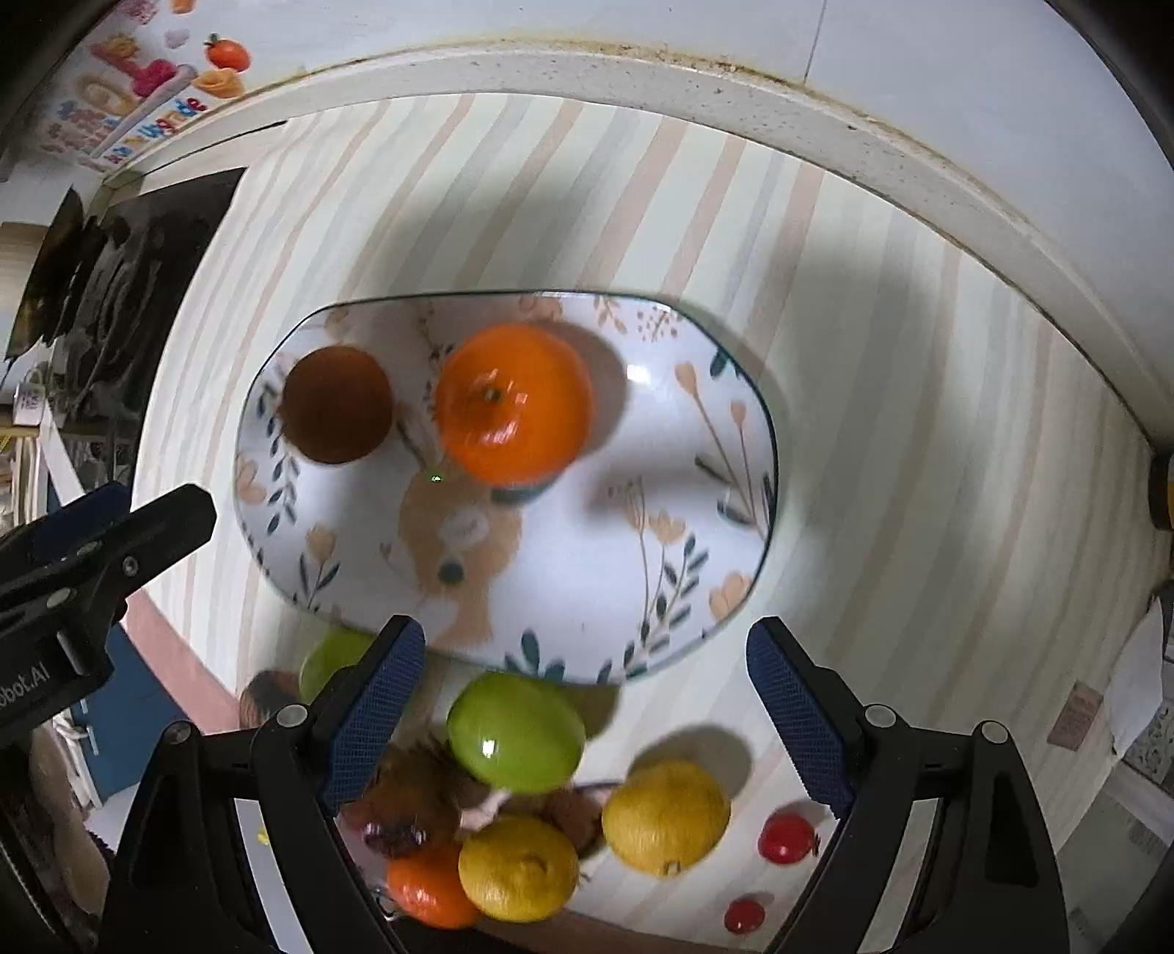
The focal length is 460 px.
Q: Would you advise leaving a bigger empty area for the oval patterned plate @ (593, 577) than for the yellow fruit @ (666, 816) on a desk?
A: Yes.
Q: If each had a box made to fit it snugly and you swapped their boxes, which would rattle around loosely, the oval patterned plate @ (593, 577) or the bright orange @ (515, 405)?
A: The bright orange.
